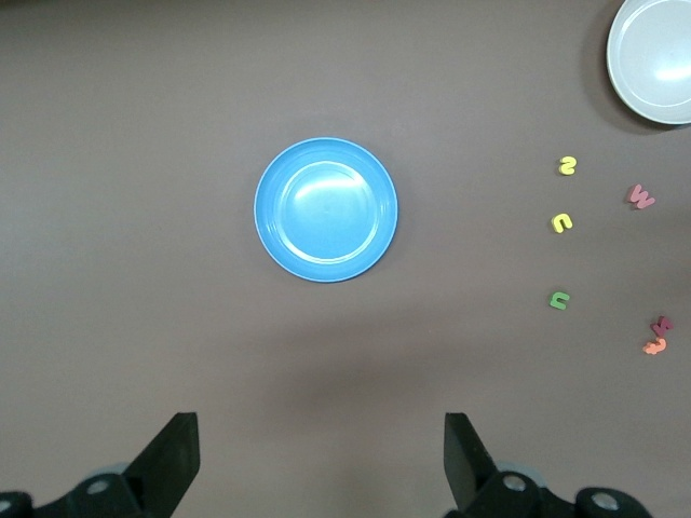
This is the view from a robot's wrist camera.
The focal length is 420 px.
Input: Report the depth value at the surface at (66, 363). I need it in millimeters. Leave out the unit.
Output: 626
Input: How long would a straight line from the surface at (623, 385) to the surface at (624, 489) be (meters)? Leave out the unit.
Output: 0.166
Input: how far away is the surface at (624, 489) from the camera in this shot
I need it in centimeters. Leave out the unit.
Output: 64.0
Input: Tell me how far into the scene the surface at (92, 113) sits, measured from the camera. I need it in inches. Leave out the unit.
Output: 23.1
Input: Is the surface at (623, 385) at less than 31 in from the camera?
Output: yes
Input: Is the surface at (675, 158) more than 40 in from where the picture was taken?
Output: no
